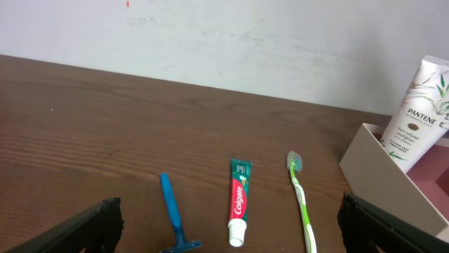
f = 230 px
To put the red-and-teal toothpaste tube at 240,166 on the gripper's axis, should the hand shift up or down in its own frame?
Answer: down
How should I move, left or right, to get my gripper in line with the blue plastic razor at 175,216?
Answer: left
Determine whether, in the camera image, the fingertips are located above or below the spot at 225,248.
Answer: above
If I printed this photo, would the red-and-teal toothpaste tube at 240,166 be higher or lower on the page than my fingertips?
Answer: higher
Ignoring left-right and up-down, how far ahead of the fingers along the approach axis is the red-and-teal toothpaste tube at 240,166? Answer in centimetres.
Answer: 21.9
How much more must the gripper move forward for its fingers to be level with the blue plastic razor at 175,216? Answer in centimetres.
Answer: 11.7
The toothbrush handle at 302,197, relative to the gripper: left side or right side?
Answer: right
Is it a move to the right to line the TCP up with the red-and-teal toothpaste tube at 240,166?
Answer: yes
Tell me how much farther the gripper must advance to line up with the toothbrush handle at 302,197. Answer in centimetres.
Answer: 17.5
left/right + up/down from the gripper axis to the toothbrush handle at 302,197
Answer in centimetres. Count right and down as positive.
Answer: [10.7, 15.8]
